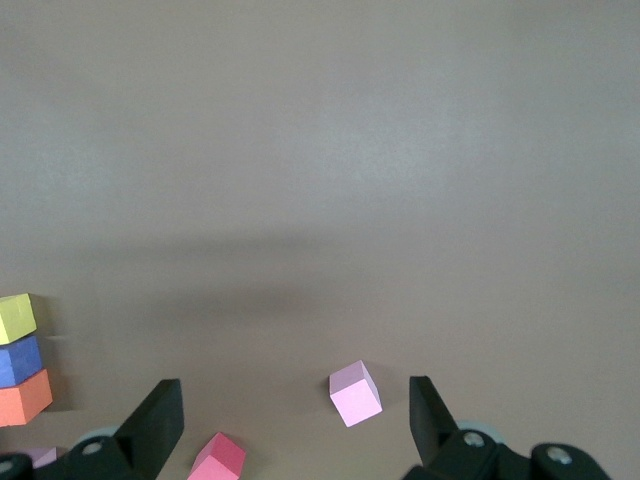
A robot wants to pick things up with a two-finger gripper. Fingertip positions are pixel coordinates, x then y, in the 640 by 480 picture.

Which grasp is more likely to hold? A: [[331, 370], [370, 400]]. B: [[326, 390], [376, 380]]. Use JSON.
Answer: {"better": "B", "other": "finger_hits_object"}

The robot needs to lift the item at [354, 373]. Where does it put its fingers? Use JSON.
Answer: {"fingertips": [[328, 401], [380, 383]]}

